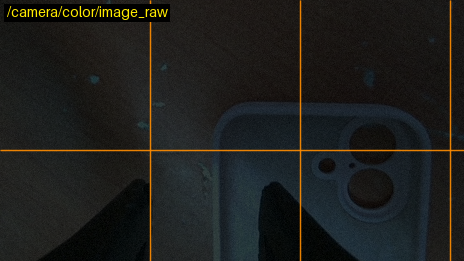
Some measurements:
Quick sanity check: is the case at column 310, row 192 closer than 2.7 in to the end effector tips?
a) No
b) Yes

b

